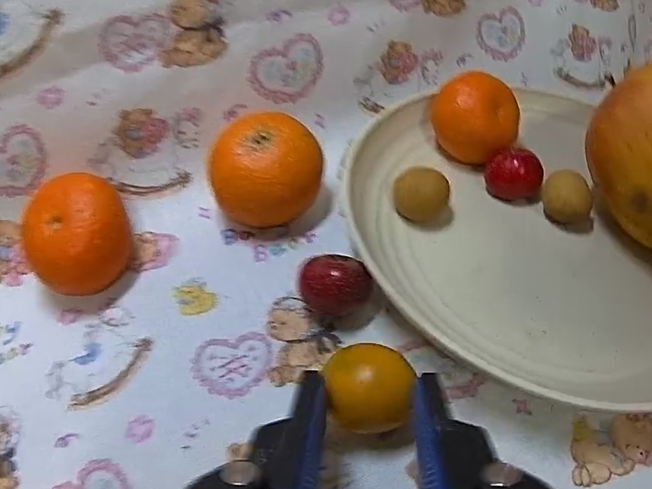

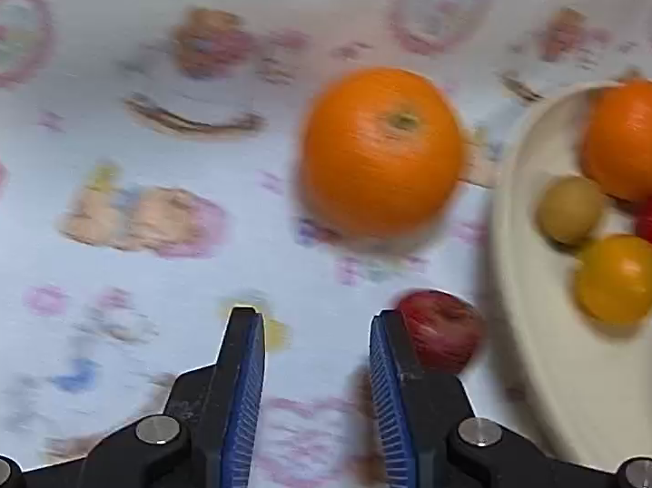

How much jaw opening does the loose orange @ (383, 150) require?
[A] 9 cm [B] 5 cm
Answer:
[B]
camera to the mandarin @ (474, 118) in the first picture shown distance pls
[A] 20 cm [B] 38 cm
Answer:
[A]
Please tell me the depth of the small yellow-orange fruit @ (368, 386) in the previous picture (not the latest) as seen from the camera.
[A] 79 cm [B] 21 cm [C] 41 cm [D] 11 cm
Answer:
[D]
